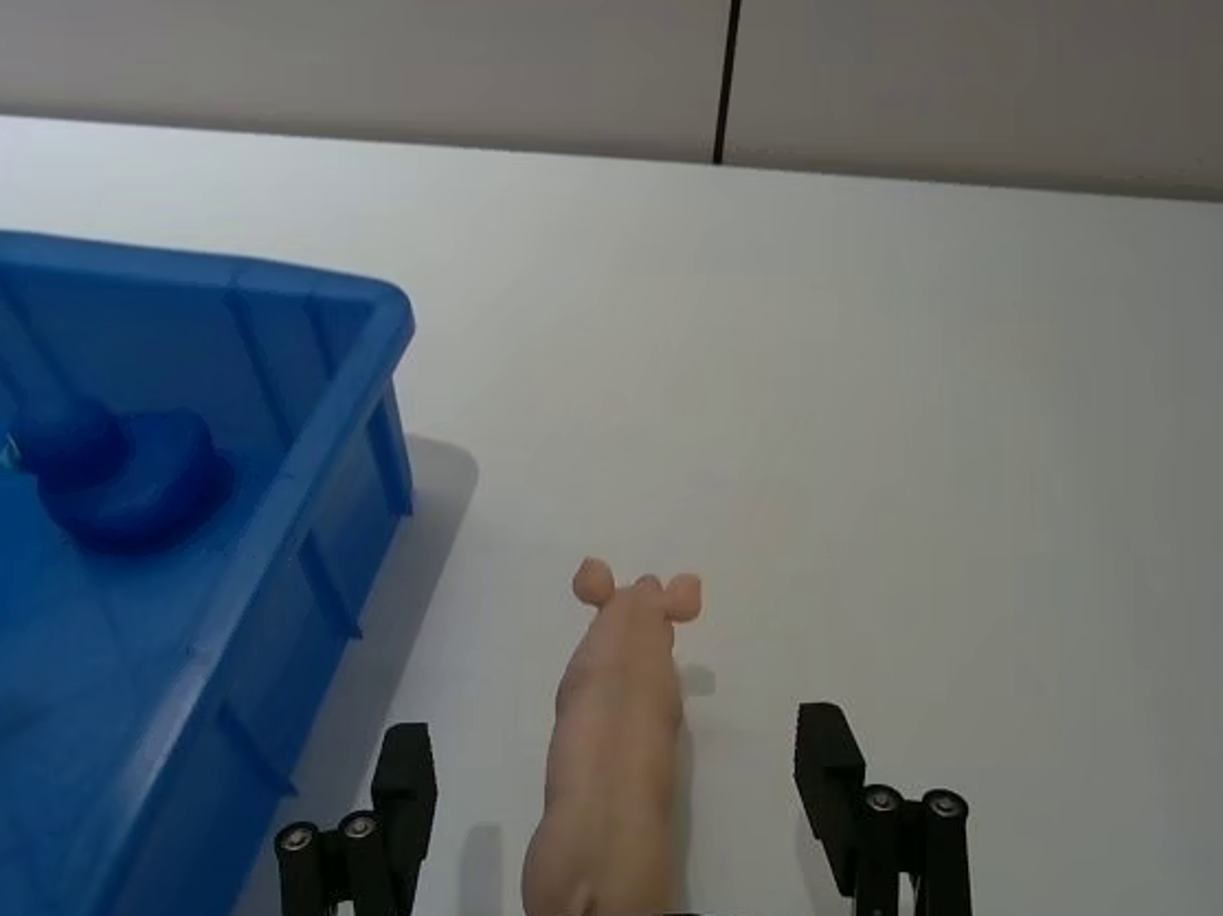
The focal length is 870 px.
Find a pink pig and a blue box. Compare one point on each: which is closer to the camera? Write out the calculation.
Pink pig: pixel (600, 859), depth ≈ 16.3 cm
Blue box: pixel (102, 712), depth ≈ 23.2 cm
Depths: 16.3 < 23.2
Closer: pink pig
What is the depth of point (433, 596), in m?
0.259
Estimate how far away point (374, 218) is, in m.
0.385
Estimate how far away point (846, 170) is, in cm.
41.4
